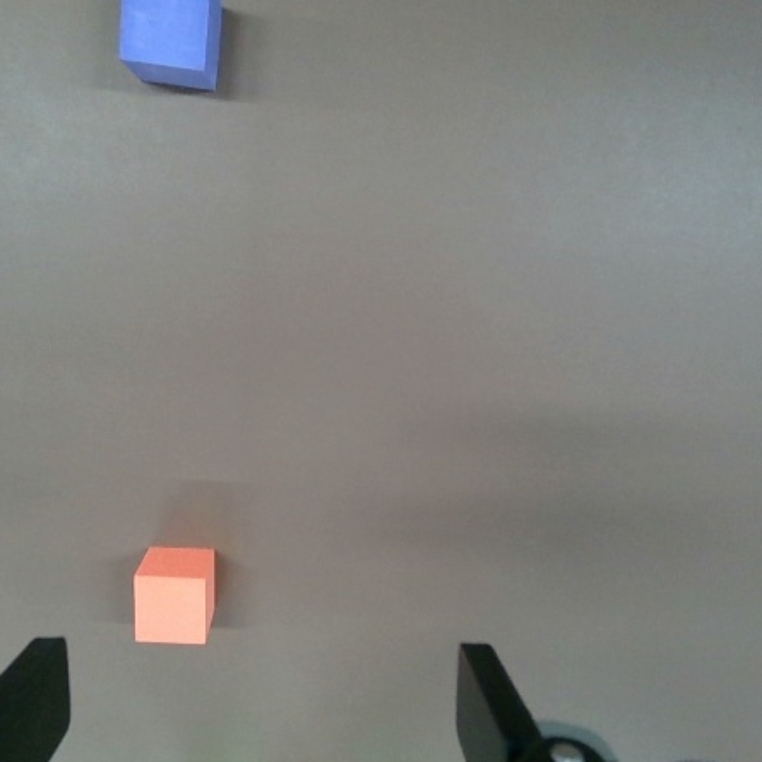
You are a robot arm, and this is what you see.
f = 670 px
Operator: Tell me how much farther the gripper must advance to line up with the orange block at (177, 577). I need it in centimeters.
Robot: 39 cm
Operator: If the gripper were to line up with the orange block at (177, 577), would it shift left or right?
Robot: left
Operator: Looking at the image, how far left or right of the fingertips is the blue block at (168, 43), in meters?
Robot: 0.09 m to the left
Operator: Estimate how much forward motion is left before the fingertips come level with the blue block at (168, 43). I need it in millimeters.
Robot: 331 mm
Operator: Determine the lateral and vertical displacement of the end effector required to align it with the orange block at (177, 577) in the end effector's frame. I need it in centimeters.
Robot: 10 cm to the left and 13 cm down
